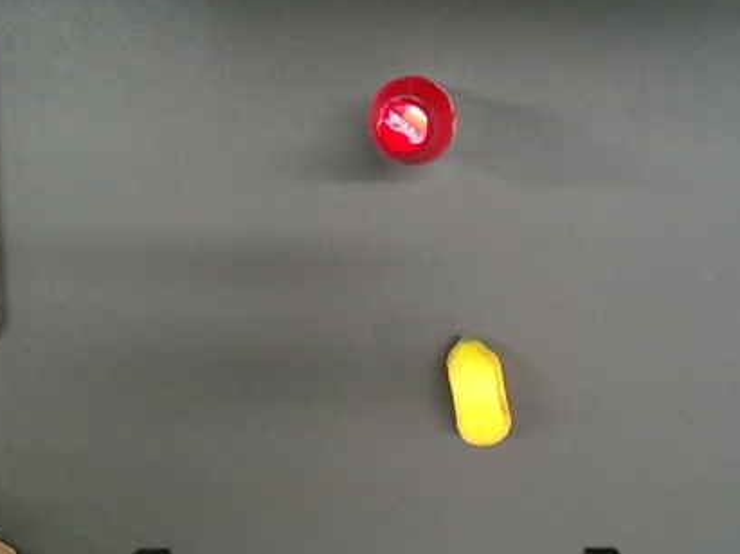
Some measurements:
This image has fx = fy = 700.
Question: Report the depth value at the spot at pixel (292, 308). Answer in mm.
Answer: 557mm

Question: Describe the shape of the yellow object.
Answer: It is elongated with rounded ends.

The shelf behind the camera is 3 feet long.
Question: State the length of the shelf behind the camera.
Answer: 3 feet

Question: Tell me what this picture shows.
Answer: A round red object with pale markings and an elongated yellow object sit apart on a plain gray surface.

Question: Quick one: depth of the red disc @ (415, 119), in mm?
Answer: 338mm

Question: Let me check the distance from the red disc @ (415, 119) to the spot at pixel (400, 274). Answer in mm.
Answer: 216mm

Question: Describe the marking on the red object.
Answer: It has pale, script-like markings in its center.

